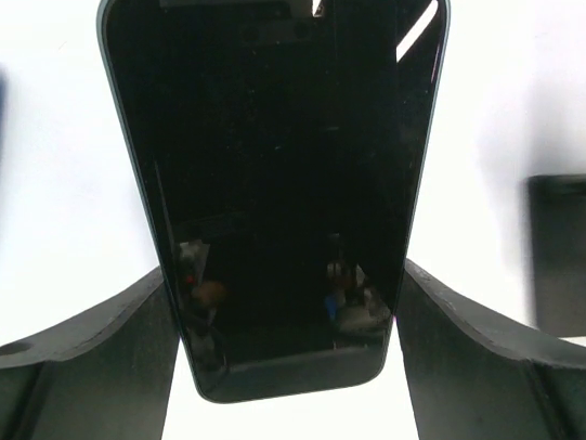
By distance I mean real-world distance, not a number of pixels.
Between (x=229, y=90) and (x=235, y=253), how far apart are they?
40mm

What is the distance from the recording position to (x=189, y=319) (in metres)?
0.114

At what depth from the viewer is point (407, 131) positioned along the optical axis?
0.089 meters

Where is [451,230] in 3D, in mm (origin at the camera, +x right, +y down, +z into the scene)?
(110, 7, 294)

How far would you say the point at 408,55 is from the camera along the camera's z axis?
0.079m

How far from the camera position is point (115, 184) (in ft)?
0.902

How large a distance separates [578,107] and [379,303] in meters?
0.287

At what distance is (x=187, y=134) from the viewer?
83 millimetres

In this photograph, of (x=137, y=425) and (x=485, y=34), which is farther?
(x=485, y=34)

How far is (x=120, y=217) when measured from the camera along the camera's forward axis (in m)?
0.274

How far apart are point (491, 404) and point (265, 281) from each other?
0.189 ft

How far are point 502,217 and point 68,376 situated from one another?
11.70 inches

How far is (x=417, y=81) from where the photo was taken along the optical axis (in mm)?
83

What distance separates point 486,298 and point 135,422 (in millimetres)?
263

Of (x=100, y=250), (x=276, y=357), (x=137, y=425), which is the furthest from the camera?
(x=100, y=250)

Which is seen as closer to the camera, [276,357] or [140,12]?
[140,12]

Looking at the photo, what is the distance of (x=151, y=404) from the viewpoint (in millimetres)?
103

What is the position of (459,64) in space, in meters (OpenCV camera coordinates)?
(0.121, -0.113, 0.302)

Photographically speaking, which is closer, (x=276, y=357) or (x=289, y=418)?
(x=276, y=357)

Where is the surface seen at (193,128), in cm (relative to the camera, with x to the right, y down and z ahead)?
(-1.9, -1.8, 8.2)

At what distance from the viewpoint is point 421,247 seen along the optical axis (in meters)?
0.292

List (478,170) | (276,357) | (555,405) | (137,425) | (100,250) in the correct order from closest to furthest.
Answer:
(555,405) → (137,425) → (276,357) → (100,250) → (478,170)

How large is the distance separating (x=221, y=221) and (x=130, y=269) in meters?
0.200
